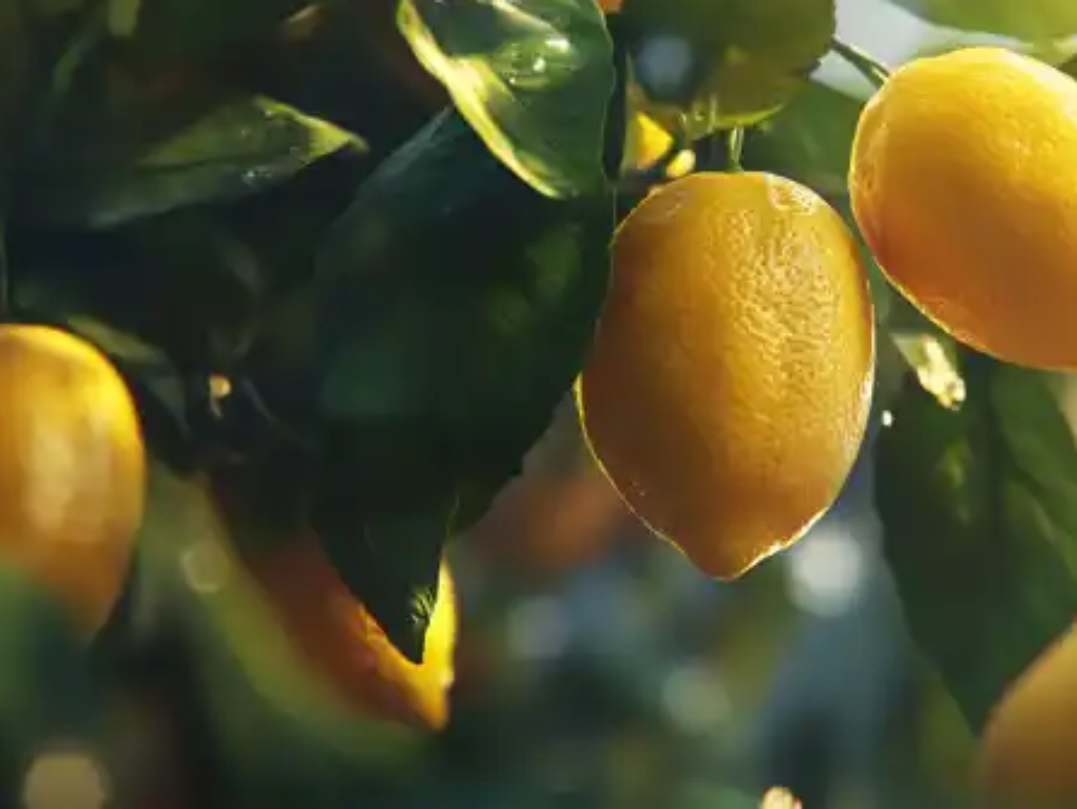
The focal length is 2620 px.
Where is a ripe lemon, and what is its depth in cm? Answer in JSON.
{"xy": [732, 365], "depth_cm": 53.6}
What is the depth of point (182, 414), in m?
0.614
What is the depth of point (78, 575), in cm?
52.8
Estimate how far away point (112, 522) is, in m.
0.542
